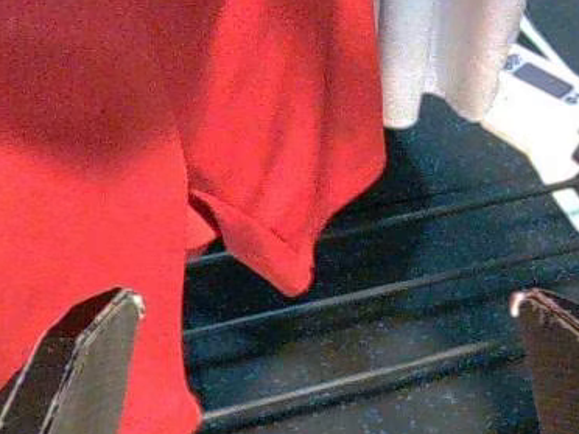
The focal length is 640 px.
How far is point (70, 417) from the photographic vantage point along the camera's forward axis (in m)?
0.077

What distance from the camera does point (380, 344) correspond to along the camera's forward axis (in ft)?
2.767

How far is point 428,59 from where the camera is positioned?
60.3cm

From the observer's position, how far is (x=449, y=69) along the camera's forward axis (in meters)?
0.590

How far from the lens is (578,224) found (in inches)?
39.47

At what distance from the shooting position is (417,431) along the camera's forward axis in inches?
30.45

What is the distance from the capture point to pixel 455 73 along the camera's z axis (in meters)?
0.585

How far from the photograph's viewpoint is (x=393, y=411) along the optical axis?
30.95 inches
